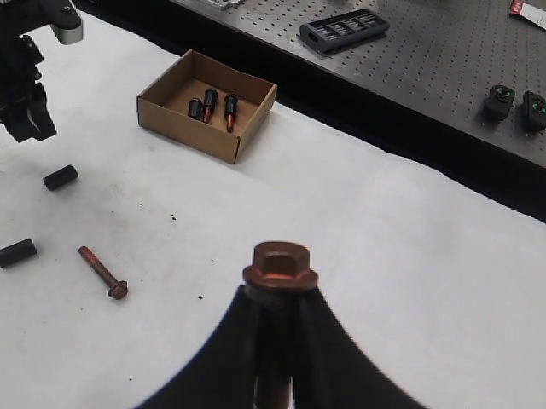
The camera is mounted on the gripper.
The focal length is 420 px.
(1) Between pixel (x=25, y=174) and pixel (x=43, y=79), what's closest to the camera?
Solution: Pixel (x=25, y=174).
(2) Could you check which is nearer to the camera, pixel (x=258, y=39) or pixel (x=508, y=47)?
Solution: Pixel (x=258, y=39).
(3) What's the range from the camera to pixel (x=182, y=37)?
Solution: Around 74.2 centimetres.
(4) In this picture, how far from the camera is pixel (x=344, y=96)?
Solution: Around 69.2 centimetres.
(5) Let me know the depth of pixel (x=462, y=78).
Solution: Around 75.9 centimetres.
